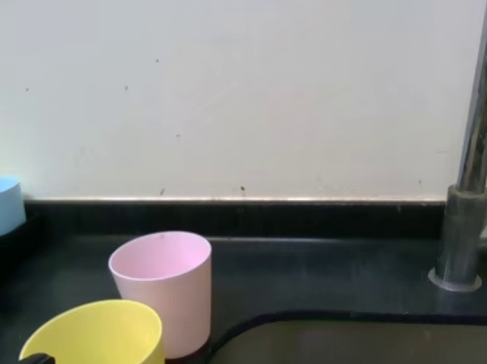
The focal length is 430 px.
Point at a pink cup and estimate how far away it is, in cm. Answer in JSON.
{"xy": [160, 264], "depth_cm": 34.8}
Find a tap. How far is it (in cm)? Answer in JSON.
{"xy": [473, 232], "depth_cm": 38.0}
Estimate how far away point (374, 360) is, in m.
0.39
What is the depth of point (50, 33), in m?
0.45
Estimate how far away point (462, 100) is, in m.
0.44
